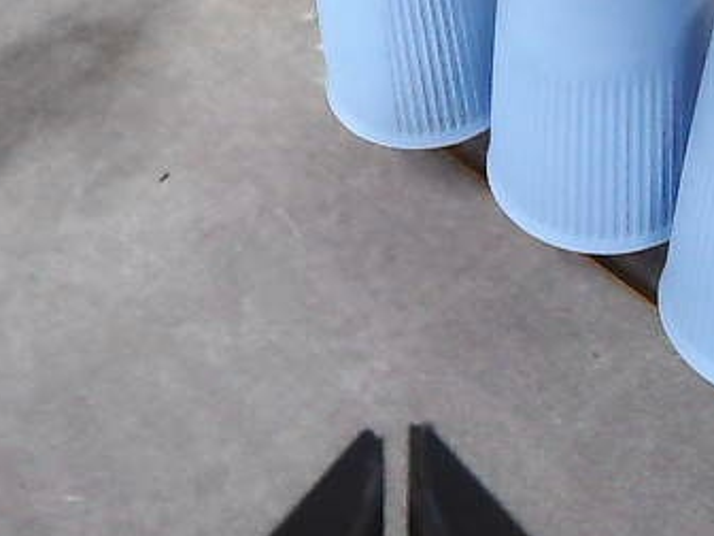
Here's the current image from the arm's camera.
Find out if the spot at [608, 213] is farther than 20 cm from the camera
yes
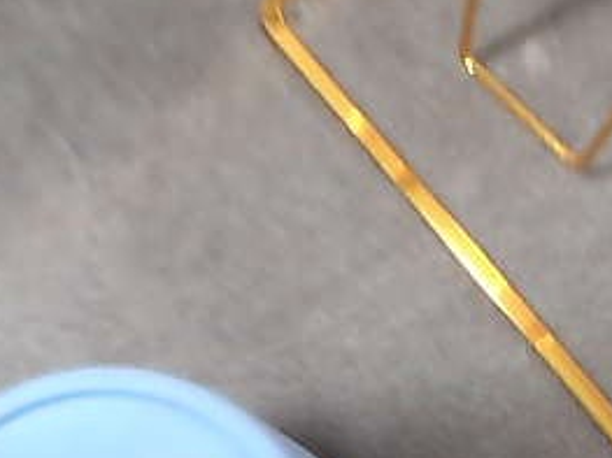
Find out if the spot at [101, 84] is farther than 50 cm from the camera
no
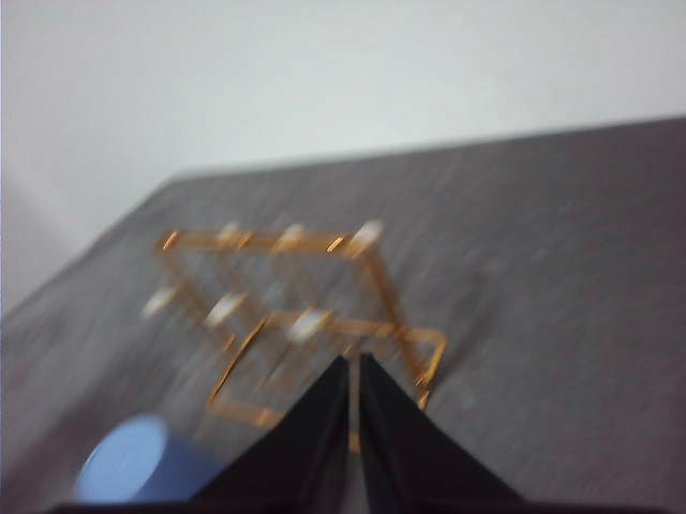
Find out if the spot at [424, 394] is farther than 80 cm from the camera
no
